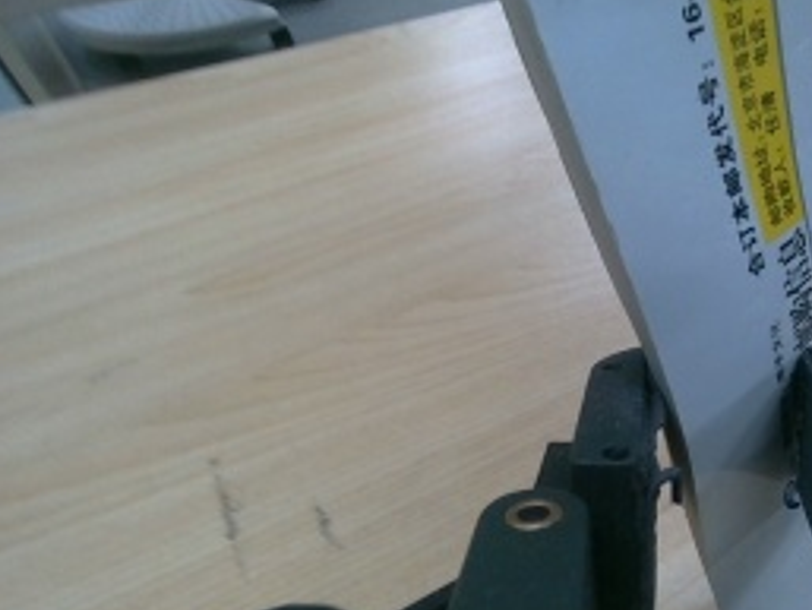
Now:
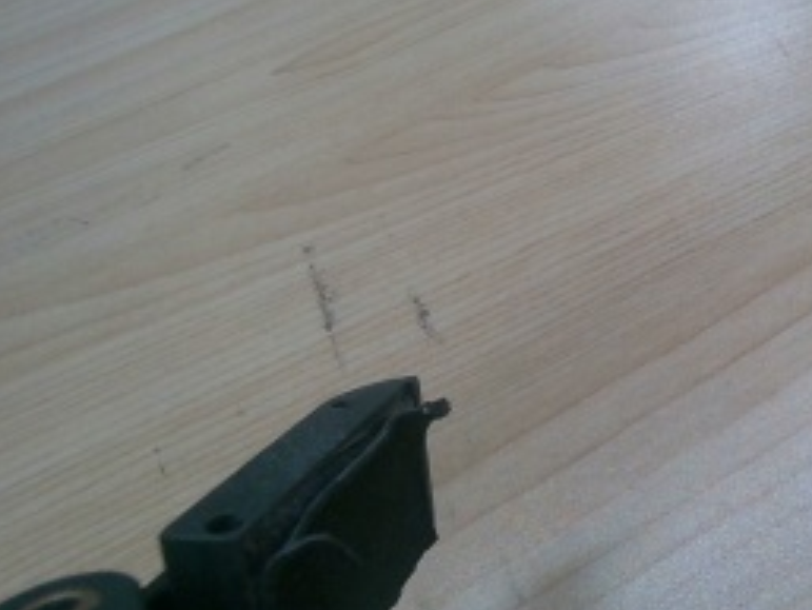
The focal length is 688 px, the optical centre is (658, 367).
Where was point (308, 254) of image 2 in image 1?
[213, 466]
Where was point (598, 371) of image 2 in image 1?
hidden
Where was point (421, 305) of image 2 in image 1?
[323, 513]
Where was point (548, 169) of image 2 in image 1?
[441, 389]
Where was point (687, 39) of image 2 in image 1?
[560, 280]
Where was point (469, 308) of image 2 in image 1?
[367, 516]
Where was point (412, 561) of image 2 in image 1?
on the gripper
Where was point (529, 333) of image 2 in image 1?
[421, 538]
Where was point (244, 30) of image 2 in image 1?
[160, 250]
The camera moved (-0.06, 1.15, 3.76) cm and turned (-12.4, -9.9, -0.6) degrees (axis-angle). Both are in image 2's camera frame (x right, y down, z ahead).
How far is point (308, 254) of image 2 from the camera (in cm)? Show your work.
In image 1: (213, 466)
Lens distortion: small
With the camera's turn undone = (213, 466) rotated by (12.4, 9.9, 0.6) degrees = (368, 310)
Disparity in x = 368 - 308 = 60 px
Pixels from centre = 368 - 658 = -290 px
Depth = (focal length · move right - pixels from centre · move ahead) / disparity = (688 · (-0.06) - (-290) · 3.76) / 60 = (-41.28 - (-1090.4)) / 60 = 1049.12 / 60 = 17.5 cm
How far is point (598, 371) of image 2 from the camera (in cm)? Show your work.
In image 1: hidden, so can't triangulate
Depth ≈ 14.8 cm
